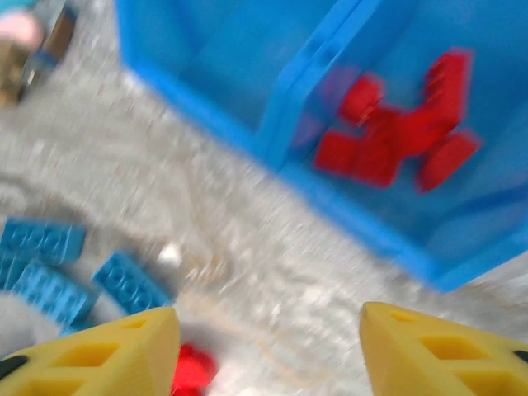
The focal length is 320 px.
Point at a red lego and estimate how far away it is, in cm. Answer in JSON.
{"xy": [448, 154], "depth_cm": 25.1}
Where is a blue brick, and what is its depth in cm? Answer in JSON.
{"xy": [121, 276], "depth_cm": 26.8}
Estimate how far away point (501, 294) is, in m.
0.257
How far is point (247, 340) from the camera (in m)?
0.267
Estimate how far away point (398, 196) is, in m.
0.276
